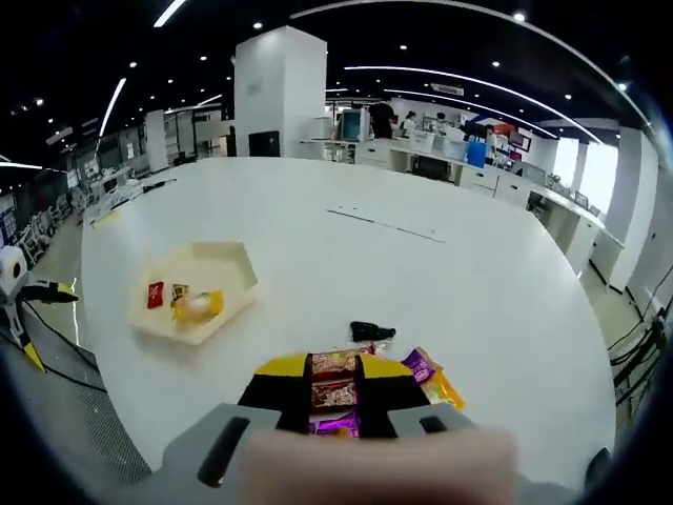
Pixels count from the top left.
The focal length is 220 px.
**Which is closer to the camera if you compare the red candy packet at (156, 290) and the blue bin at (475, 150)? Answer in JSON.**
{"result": "red candy packet"}

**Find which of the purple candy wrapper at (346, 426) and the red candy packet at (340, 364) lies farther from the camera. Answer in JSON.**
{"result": "red candy packet"}

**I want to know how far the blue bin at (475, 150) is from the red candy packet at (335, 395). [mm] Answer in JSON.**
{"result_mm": 2471}

